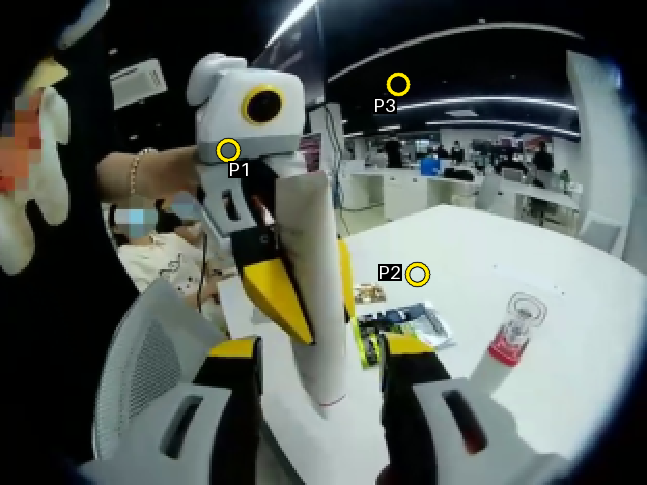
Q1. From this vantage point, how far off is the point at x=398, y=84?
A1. 3392 millimeters

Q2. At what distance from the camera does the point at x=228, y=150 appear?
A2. 124 millimeters

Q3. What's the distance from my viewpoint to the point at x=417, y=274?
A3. 480 millimeters

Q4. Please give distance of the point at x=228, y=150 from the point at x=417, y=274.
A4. 483 millimeters

